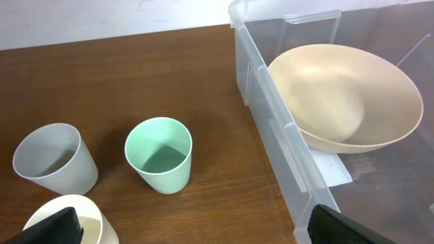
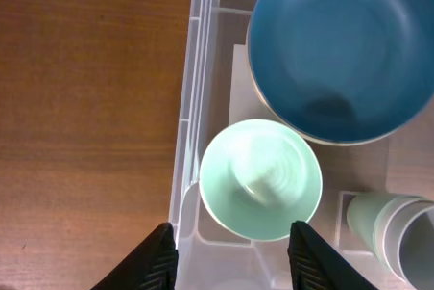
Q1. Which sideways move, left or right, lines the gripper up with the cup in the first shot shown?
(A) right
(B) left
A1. B

